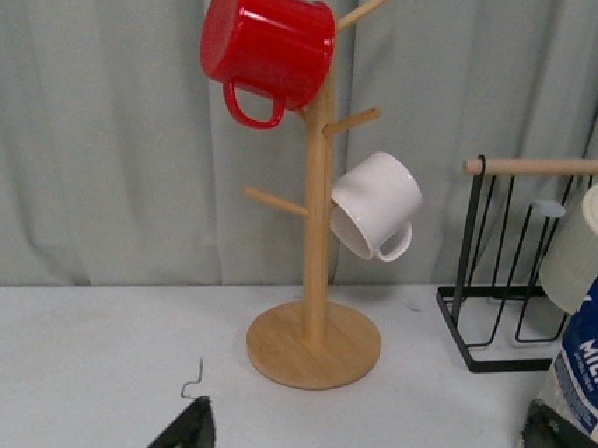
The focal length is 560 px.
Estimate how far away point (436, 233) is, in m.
0.582
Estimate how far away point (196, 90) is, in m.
0.483
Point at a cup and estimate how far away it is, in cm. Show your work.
Position in the image: (377, 199)
Endpoints: (343, 243), (410, 176)
Size in pixels = sqrt((410 - 343)^2 + (243 - 176)^2) = 95 px
True size: about 8.0 cm
Distance = focal length * true size / size in pixels = 560 * 8.0 / 95 = 47.2 cm
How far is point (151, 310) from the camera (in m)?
0.583
